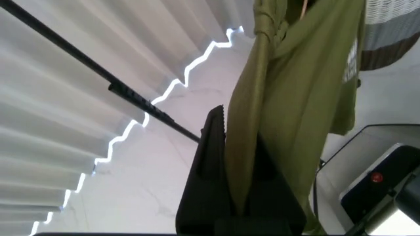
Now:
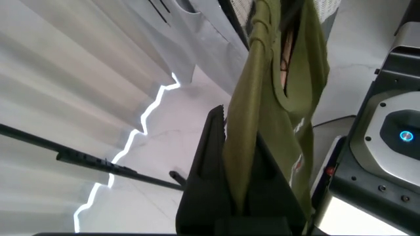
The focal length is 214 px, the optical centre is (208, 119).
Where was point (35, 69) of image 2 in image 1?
out of view
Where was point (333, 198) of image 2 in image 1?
[397, 210]
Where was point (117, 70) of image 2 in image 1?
[174, 15]
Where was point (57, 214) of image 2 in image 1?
[96, 138]
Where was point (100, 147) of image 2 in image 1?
[142, 89]
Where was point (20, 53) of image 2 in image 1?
out of view
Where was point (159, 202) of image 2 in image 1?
[185, 153]
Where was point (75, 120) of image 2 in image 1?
[126, 56]
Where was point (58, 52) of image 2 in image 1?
out of view
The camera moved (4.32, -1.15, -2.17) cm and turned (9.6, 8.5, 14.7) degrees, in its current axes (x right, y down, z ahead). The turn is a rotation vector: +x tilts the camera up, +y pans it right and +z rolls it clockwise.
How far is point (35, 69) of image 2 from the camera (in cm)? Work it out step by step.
Same point in image 1: out of view, so can't triangulate
Depth by eye ≈ 98.5 cm
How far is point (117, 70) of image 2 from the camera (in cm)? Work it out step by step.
Same point in image 1: (174, 15)
Lens distortion: small
With the camera's turn undone = (174, 15) rotated by (-9.6, -8.5, -14.7) degrees = (123, 68)
Parallax in x = 123 - 117 = 6 px, too small to triangulate
Depth by eye ≈ 129.9 cm
